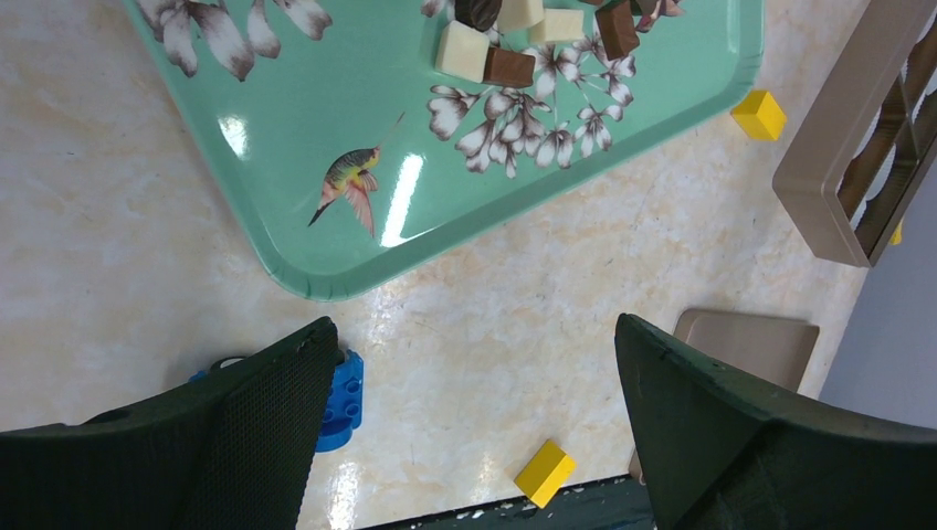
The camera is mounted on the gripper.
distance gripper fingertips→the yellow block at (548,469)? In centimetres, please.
about 32.1 centimetres
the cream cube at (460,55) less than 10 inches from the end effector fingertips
yes
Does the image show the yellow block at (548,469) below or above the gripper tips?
below
